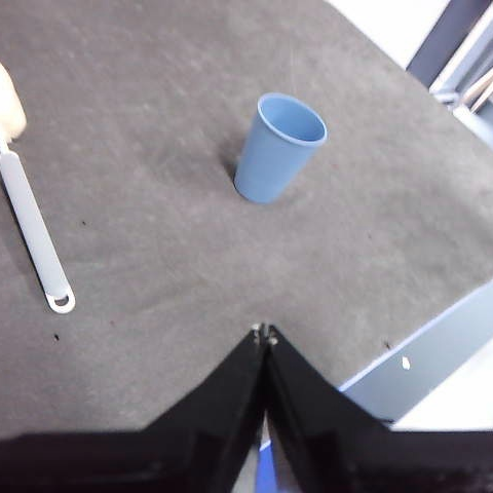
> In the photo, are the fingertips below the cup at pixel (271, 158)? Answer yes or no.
yes
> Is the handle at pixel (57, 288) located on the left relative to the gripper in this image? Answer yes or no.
yes
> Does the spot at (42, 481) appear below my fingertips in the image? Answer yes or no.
yes
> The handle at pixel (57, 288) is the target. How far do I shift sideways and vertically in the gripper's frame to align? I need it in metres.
left: 0.166 metres; down: 0.090 metres
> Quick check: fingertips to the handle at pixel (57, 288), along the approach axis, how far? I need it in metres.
0.225 metres
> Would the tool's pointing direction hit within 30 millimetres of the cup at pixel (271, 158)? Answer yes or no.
yes
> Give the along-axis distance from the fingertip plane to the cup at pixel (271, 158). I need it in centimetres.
38.9 centimetres
